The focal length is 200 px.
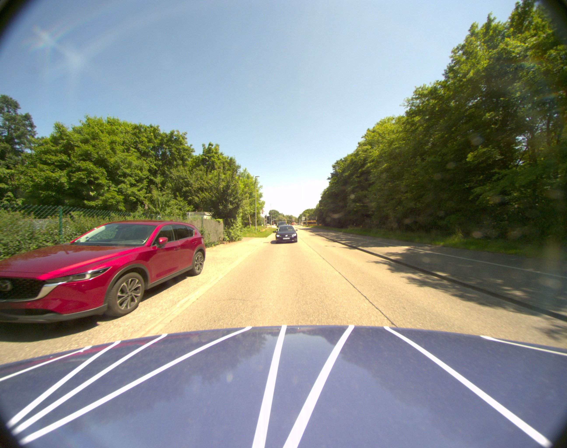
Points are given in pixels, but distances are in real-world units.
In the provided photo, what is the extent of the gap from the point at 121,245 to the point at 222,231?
376 inches

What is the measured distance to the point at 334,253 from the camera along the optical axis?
11542mm

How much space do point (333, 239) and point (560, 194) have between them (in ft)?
46.5

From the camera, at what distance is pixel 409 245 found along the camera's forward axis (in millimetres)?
13346

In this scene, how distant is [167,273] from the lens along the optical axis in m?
4.58

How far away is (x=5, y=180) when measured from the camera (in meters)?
25.1

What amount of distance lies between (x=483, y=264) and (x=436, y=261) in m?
1.41

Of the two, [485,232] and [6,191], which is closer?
[485,232]

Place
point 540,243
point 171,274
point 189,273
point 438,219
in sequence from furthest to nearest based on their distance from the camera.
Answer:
point 438,219 > point 540,243 > point 189,273 > point 171,274

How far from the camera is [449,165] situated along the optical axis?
12.3m

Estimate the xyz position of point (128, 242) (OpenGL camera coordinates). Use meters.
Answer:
(-3.97, -0.42, -5.08)

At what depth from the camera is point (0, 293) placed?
2453mm

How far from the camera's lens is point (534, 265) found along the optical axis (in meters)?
6.86

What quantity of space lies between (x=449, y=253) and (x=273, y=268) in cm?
891

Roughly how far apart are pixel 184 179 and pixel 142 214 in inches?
235

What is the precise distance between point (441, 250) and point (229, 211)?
44.5 feet

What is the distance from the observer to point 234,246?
1472 cm

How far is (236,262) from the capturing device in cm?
905

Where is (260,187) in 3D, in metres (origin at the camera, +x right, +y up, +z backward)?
(-4.01, 6.56, -33.44)

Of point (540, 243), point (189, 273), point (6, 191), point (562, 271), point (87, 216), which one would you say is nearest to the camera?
point (189, 273)

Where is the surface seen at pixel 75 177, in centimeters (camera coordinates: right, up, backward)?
(-1708, 396, -1629)

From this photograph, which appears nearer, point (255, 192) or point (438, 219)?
point (438, 219)

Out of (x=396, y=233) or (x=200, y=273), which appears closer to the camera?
(x=200, y=273)
